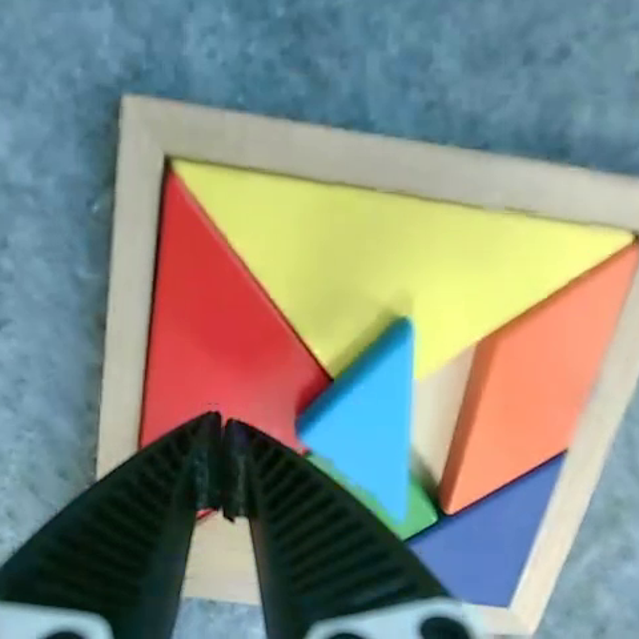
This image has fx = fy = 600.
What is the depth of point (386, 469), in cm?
14.0
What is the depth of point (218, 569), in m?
0.15
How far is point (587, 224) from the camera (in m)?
0.12
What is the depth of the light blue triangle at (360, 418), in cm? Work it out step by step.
Real span ≈ 2.5 cm
Edges: (300, 415), (413, 421)
Apparent span = √((413 − 300)² + (421 − 415)²) = 113 px
Distance = focal length × real span ÷ apparent span = 600 × 2.5 ÷ 113 = 13.3 cm
